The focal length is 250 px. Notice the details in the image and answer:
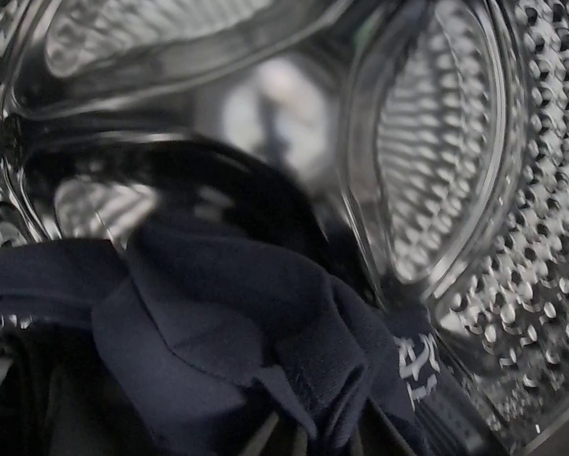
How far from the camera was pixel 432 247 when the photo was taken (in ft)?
0.852

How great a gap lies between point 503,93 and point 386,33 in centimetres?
16.9

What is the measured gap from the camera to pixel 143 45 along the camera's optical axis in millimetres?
147

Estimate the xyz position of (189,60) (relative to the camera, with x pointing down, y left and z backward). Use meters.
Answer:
(-0.110, 0.065, -0.149)

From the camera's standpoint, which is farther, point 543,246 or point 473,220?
point 473,220

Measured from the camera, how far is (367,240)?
0.208 m

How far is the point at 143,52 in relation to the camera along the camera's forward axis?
0.148m

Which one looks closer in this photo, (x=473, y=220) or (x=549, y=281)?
(x=549, y=281)

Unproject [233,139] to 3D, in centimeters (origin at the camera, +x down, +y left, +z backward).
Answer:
(-5.9, 3.5, -16.6)

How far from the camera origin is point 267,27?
0.459 feet

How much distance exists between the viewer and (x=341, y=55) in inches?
5.85

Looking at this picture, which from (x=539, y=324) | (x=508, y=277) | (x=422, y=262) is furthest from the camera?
(x=422, y=262)

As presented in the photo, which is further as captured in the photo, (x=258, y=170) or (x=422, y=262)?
(x=422, y=262)

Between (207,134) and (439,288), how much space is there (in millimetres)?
280

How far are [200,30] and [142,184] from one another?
4.60 inches

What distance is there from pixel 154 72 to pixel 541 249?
350 mm

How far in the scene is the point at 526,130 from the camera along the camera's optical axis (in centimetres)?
18.4

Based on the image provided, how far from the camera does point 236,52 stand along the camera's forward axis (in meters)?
0.146

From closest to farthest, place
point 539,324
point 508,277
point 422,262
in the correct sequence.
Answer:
point 539,324
point 508,277
point 422,262

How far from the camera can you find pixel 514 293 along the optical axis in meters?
0.177

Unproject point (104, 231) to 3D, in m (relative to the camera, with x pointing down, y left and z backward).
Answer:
(0.001, 0.158, -0.199)

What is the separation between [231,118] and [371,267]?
16.8cm

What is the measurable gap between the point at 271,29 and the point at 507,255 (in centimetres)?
28.6
